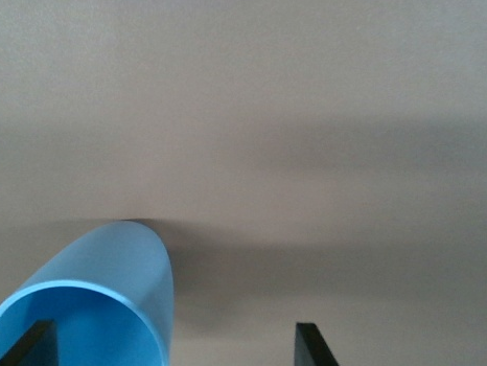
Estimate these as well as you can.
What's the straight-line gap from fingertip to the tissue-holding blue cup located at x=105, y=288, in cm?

3.5 centimeters.

